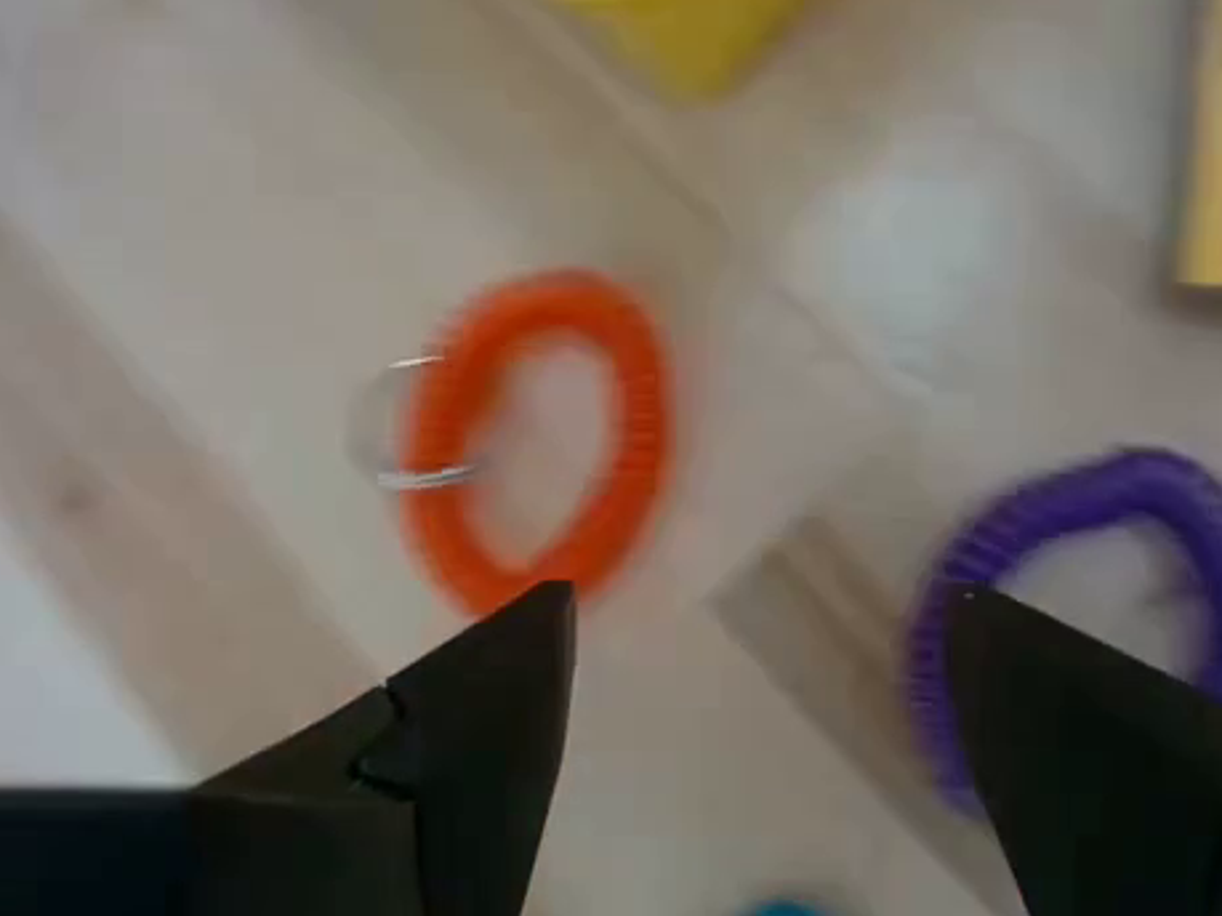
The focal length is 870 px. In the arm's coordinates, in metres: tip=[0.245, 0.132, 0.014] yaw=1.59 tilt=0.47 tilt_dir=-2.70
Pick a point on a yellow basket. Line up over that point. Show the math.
Yellow basket: at (690, 27)
Where the gripper would land: (779, 595)
Gap right in the image ≈ -0.010 m
Gap up in the image ≈ 0.084 m
Image right, in the arm's axes = (cos(yaw), sin(yaw)) = (cos(1.59), sin(1.59)) = (-0.019, 1.000)
Image up, in the arm's axes = (-sin(yaw), cos(yaw)) = (-1.000, -0.019)
Move = gap right * image right + gap up * image up = -0.010 * (-0.019, 1.000) + 0.084 * (-1.000, -0.019) = (-0.084, -0.012) m
New position = tip + move = (0.245, 0.132) + (-0.084, -0.012) = (0.161, 0.120) m
Length of the move = sqrt((-0.084)^2 + (-0.012)^2) = 0.085 m
Lined up to begin with (within 0.02 m)? 0.085 >= 0.02, so no
